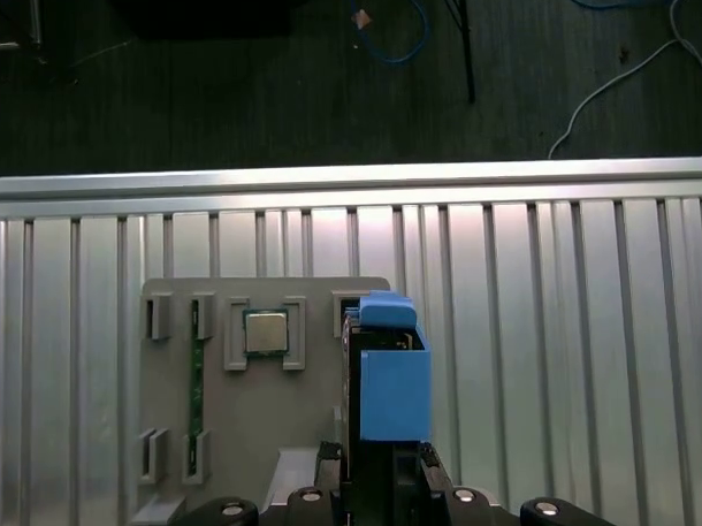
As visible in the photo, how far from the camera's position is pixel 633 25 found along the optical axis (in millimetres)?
1300

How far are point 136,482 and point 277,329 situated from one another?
0.17 meters

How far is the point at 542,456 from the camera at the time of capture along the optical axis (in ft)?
1.25

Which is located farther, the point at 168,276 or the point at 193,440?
the point at 168,276

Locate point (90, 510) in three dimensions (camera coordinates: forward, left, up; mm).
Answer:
(367, 213, -202)

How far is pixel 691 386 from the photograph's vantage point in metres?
0.39

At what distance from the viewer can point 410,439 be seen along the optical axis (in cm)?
12.5

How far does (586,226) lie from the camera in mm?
400

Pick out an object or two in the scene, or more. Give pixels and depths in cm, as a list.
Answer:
- green memory stick (196, 375): 35.4 cm
- grey tray (292, 409): 37.1 cm
- disk (391, 380): 12.5 cm
- square chip (264, 329): 36.3 cm

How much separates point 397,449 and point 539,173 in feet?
1.11

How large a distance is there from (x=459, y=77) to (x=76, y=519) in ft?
4.15

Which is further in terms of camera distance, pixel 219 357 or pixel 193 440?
pixel 219 357

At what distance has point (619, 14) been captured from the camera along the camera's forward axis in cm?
130.1

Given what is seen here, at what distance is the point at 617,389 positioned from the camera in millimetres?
387

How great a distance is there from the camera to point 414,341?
5.54 inches

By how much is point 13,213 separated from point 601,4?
1.54m

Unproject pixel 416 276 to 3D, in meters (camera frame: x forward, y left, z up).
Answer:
(0.392, -0.056, -0.012)

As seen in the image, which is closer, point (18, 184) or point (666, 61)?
point (18, 184)
